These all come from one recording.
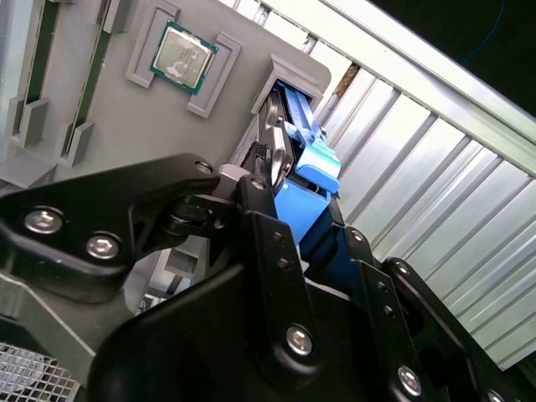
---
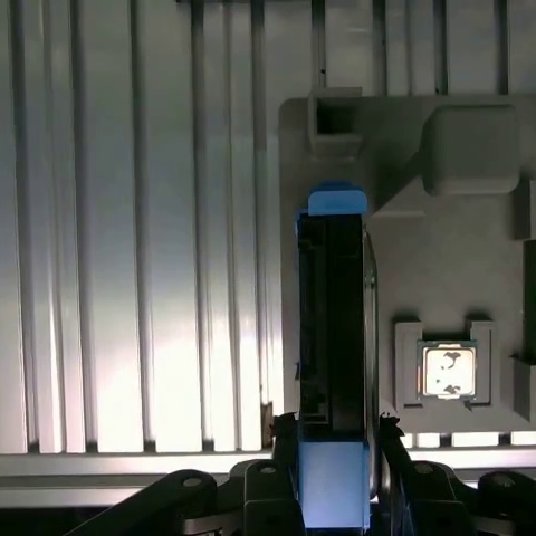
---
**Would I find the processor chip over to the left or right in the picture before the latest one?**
Left.

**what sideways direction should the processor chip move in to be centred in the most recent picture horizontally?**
Left.

